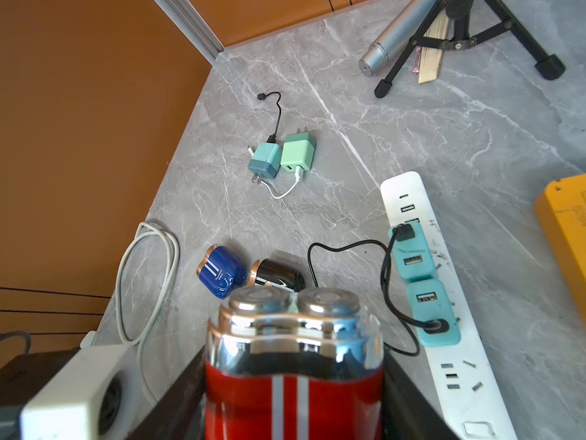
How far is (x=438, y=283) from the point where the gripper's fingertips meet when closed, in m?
0.128

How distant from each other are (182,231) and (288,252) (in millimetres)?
236

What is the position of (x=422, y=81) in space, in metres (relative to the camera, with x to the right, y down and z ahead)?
(0.160, -0.160, 0.303)

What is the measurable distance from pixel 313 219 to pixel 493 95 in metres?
0.233

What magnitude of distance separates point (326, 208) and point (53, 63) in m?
0.528

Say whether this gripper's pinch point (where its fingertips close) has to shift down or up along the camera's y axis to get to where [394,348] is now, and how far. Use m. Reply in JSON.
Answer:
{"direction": "down", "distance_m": 0.063}

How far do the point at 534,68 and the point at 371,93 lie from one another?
0.167 m

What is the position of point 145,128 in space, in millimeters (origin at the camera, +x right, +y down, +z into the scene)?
(-331, -192, 550)

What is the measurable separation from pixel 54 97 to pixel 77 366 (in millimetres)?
537

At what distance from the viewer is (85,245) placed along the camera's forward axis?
1.637 ft

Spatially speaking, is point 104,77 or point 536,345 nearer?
point 536,345

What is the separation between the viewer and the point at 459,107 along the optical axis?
27.5 cm

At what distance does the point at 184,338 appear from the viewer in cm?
37.1

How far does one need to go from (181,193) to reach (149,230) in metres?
0.097

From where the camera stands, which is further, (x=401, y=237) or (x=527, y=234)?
(x=527, y=234)

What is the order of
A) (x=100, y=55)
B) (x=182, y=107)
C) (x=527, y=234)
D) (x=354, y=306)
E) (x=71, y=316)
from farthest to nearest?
(x=182, y=107) → (x=71, y=316) → (x=100, y=55) → (x=527, y=234) → (x=354, y=306)

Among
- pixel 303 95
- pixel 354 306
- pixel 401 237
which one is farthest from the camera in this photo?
pixel 303 95

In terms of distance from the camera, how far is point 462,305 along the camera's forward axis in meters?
0.199

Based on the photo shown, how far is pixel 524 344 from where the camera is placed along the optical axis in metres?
0.194

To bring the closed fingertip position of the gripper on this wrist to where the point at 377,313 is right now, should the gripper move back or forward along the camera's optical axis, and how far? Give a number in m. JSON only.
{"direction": "forward", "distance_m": 0.155}

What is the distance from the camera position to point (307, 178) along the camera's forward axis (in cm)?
35.2

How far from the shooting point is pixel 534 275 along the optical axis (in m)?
0.203

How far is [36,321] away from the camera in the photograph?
46.1cm

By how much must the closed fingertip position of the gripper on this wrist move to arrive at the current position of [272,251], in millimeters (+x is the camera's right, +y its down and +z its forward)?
(-29, -9, 244)

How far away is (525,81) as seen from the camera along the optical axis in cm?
25.0

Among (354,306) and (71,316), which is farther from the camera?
(71,316)

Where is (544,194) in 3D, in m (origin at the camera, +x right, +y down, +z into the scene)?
(0.197, -0.019, 0.192)
